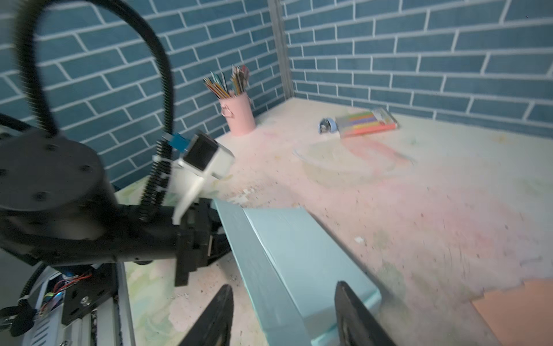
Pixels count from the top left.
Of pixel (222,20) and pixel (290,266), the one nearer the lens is pixel (290,266).
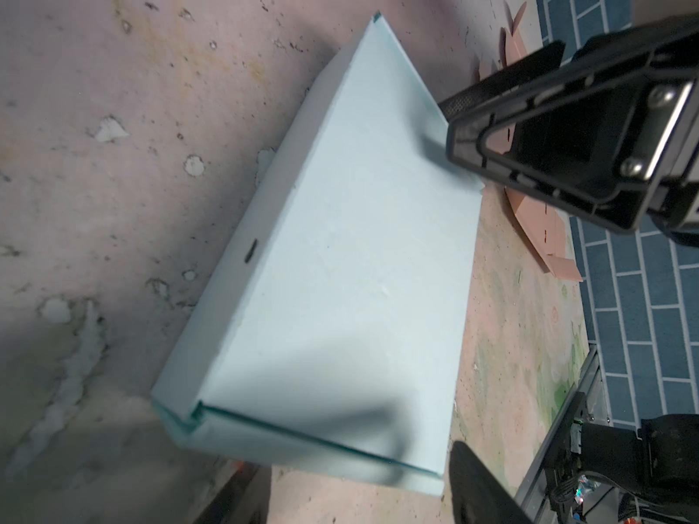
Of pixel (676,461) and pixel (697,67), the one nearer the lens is pixel (697,67).
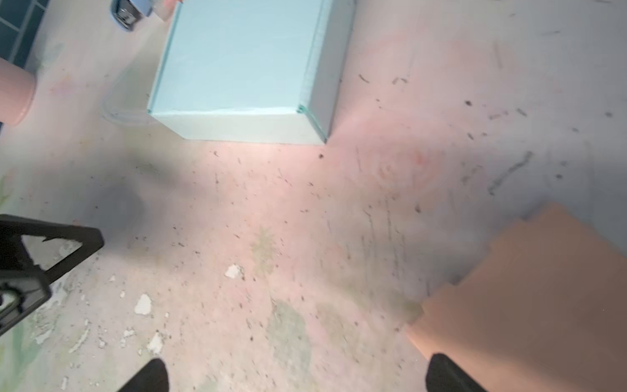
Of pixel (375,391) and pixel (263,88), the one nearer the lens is pixel (375,391).
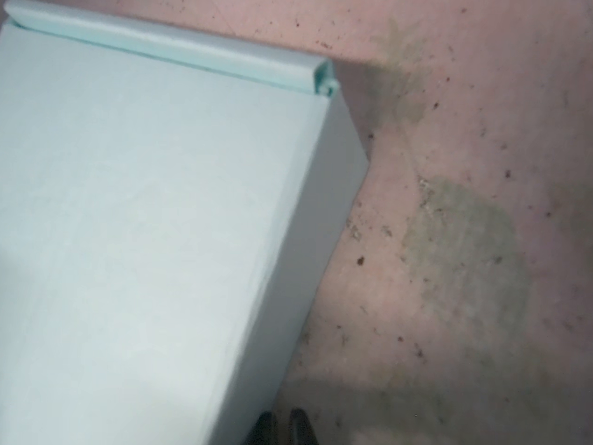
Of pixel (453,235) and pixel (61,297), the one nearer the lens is pixel (61,297).
